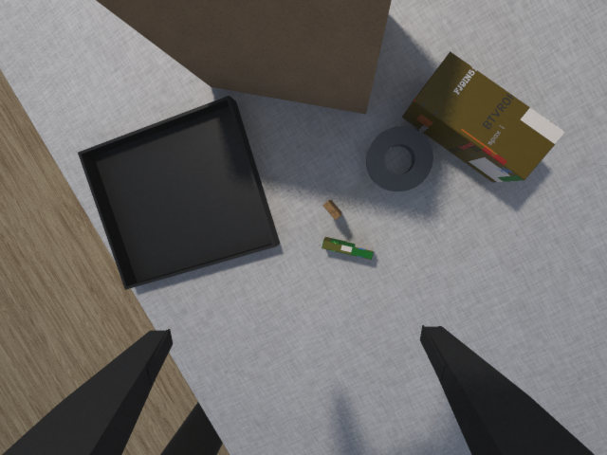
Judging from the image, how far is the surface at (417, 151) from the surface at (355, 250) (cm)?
12
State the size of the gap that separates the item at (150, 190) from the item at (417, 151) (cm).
12
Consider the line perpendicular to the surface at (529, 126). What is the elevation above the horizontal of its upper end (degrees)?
90
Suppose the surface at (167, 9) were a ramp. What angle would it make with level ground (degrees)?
90
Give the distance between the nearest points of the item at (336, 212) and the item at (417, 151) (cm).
5
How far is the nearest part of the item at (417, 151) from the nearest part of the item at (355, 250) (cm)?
7
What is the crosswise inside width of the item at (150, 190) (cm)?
17
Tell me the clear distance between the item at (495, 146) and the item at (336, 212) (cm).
12
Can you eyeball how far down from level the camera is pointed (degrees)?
80
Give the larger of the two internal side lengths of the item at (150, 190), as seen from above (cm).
19
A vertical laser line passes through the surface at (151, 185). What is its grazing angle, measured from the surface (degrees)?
90
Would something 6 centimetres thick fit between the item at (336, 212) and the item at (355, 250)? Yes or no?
no
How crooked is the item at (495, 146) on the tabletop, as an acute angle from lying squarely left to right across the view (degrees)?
36
